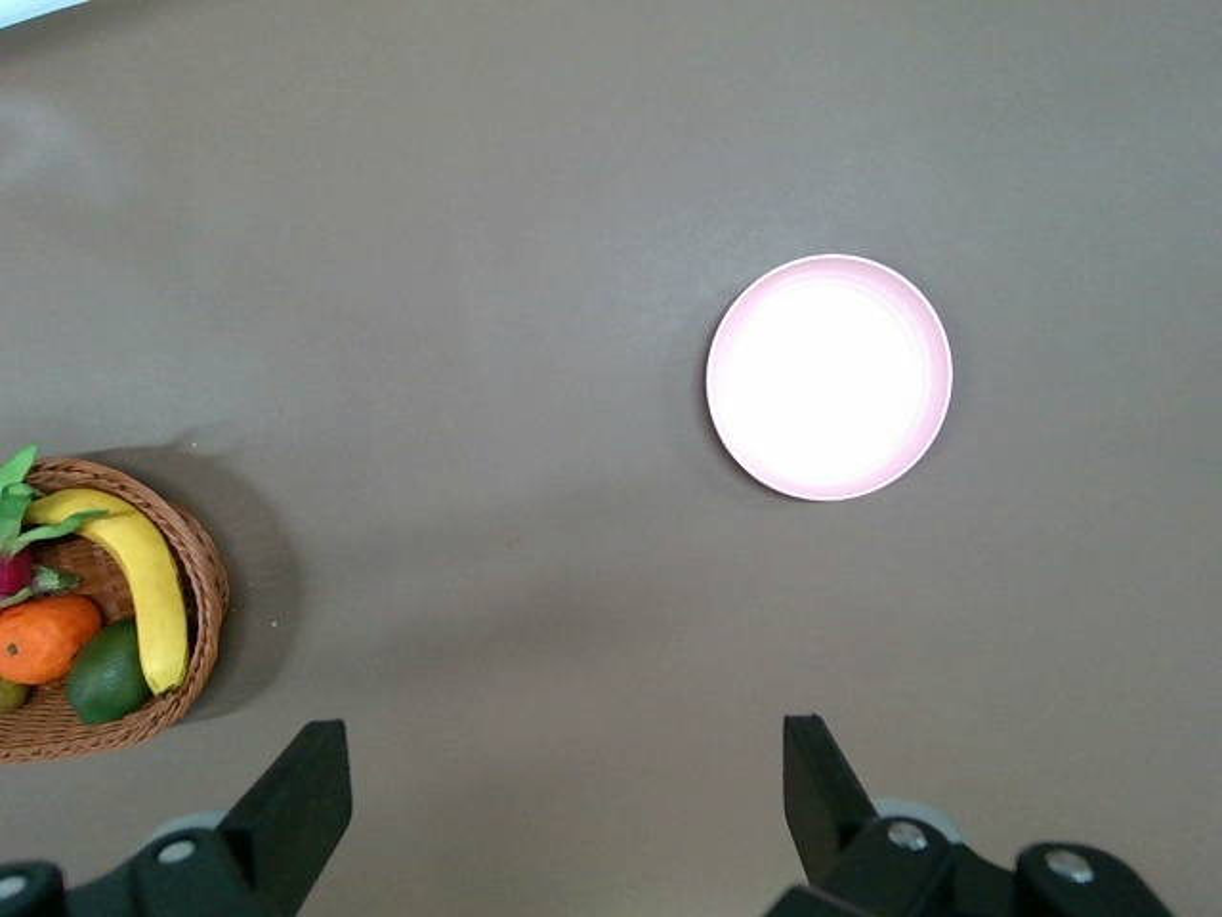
### Please report the distance between the lens and the basket at <44, 730>.
24.2 in

### Give me the width of the pink plate at <829, 358>, please.
7.7 in

### What distance is the banana at <125, 533> from the camera at?
23.1 in

